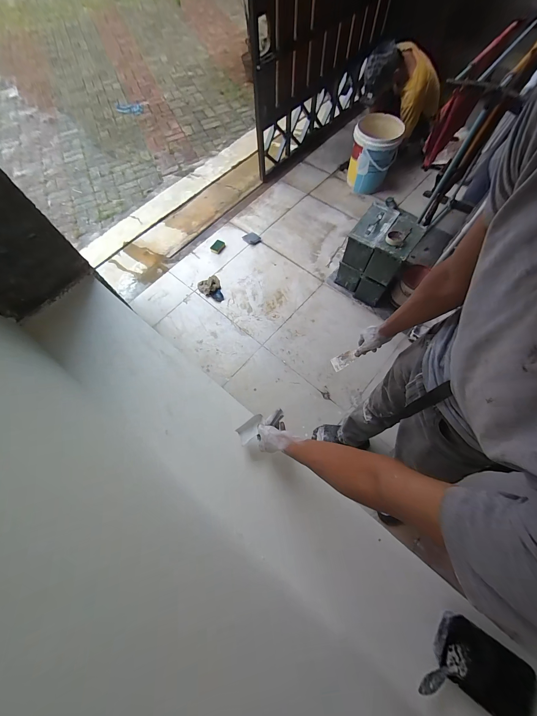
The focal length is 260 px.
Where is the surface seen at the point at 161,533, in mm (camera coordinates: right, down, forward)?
(-272, 444, 647)

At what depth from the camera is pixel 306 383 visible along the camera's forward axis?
1.460 m

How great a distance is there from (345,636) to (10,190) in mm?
1457

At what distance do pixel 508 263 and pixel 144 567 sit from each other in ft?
2.765

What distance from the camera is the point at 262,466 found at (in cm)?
80.9

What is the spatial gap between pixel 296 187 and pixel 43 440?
241.1 cm

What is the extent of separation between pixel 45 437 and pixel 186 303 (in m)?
1.180

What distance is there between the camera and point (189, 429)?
829 mm

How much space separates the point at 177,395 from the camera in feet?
2.851

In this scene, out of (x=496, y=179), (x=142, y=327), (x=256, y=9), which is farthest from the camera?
(x=256, y=9)

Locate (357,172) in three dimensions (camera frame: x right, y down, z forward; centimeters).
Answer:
(70.0, -146.8, 201.8)

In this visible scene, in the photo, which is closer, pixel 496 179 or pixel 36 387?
pixel 496 179

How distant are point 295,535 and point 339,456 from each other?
1.430 ft

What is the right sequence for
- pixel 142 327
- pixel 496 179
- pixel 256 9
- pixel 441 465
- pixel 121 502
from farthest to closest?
pixel 256 9 → pixel 142 327 → pixel 121 502 → pixel 441 465 → pixel 496 179

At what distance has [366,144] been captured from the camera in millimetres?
1852

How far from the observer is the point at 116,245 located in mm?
2259

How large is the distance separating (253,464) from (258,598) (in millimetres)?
311

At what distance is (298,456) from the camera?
503mm

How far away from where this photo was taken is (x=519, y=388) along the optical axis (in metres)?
0.204

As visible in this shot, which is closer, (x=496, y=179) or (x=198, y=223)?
(x=496, y=179)

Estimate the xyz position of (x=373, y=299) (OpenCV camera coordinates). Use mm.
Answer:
(659, -367, 1599)

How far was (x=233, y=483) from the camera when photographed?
0.769 metres
